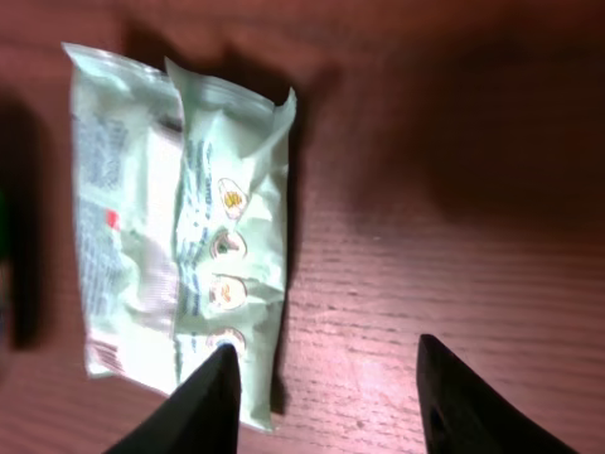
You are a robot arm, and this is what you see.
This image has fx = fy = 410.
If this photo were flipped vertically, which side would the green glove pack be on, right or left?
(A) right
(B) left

(B) left

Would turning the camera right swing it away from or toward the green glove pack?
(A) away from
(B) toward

(A) away from

